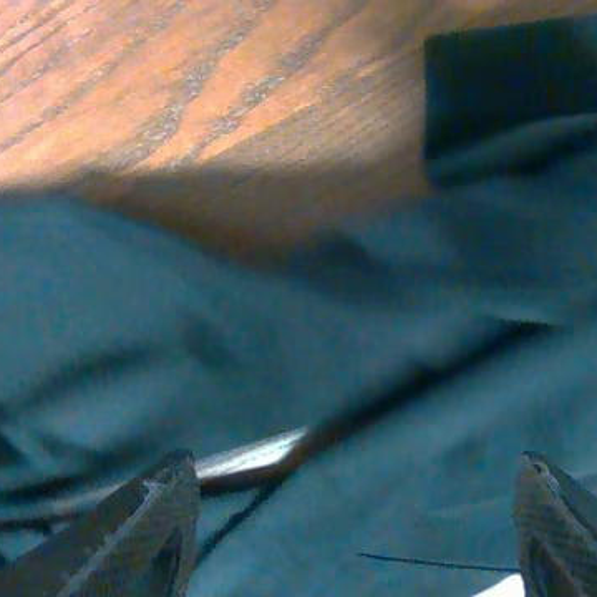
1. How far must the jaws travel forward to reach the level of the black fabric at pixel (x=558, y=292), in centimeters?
about 11.9 centimeters
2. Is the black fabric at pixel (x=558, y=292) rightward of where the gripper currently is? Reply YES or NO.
YES
